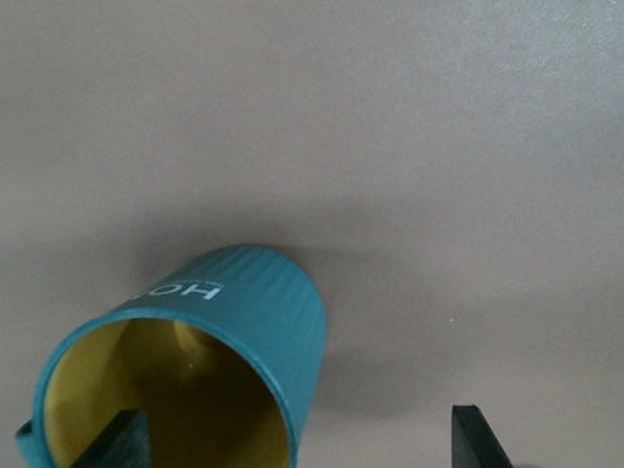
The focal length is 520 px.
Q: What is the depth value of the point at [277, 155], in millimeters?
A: about 218 millimeters
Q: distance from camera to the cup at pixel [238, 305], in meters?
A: about 0.16 meters
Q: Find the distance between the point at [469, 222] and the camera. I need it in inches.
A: about 8 inches
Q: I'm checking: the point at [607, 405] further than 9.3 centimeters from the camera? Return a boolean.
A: true
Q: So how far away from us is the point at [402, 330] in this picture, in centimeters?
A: about 23 centimeters
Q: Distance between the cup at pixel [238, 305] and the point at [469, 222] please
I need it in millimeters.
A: about 106 millimeters
